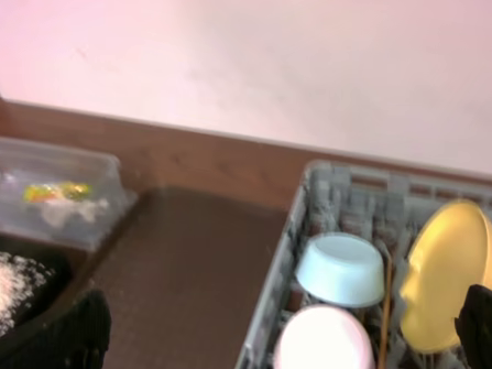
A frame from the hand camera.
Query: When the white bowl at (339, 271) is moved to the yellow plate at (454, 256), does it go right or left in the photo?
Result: right
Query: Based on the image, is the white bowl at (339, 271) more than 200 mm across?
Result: no
